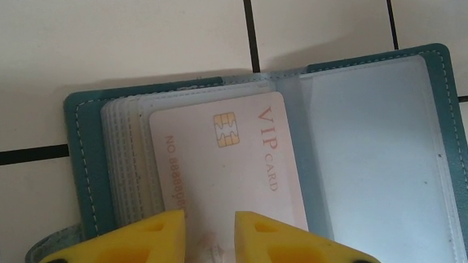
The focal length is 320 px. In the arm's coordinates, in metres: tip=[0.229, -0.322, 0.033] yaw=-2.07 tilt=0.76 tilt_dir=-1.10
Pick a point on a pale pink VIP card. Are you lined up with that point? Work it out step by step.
Pale pink VIP card: at (227, 164)
Spot straight below the gripper: (194, 219)
Error right in the picture ≈ 0.013 m
Error up in the picture ≈ 0.017 m
Picture right, in the arm's axes = (cos(yaw), sin(yaw)) = (cos(-2.07), sin(-2.07)) = (-0.479, -0.878)
Picture up, in the arm's axes = (-sin(yaw), cos(yaw)) = (0.878, -0.479)
Move = error right × picture right + error up × picture up = 0.013 × (-0.479, -0.878) + 0.017 × (0.878, -0.479) = (0.009, -0.020) m
Target = tip + move = (0.229, -0.322) + (0.009, -0.020) = (0.238, -0.342) m
Distance to move = √(0.009² + (-0.020)²) = 0.022 m
Lined up (within 0.02 m)? 0.022 ≥ 0.02, so no
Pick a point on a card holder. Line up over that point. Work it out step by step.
Card holder: at (370, 156)
Spot straight below the gripper: (194, 219)
Error right in the picture ≈ 0.074 m
Error up in the picture ≈ 0.020 m
Picture right, in the arm's axes = (cos(yaw), sin(yaw)) = (cos(-2.07), sin(-2.07)) = (-0.479, -0.878)
Picture up, in the arm's axes = (-sin(yaw), cos(yaw)) = (0.878, -0.479)
Move = error right × picture right + error up × picture up = 0.074 × (-0.479, -0.878) + 0.020 × (0.878, -0.479) = (-0.018, -0.075) m
Target = tip + move = (0.229, -0.322) + (-0.018, -0.075) = (0.211, -0.397) m
Distance to move = √((-0.018)² + (-0.075)²) = 0.077 m
Lined up already (within 0.02 m)? 0.077 ≥ 0.02, so no
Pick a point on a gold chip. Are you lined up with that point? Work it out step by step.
Gold chip: at (226, 129)
Spot straight below the gripper: (194, 219)
Error right in the picture ≈ 0.012 m
Error up in the picture ≈ 0.030 m
Picture right, in the arm's axes = (cos(yaw), sin(yaw)) = (cos(-2.07), sin(-2.07)) = (-0.479, -0.878)
Picture up, in the arm's axes = (-sin(yaw), cos(yaw)) = (0.878, -0.479)
Move = error right × picture right + error up × picture up = 0.012 × (-0.479, -0.878) + 0.030 × (0.878, -0.479) = (0.021, -0.025) m
Target = tip + move = (0.229, -0.322) + (0.021, -0.025) = (0.250, -0.347) m
Distance to move = √(0.021² + (-0.025)²) = 0.033 m
Lined up (within 0.02 m)? 0.033 ≥ 0.02, so no
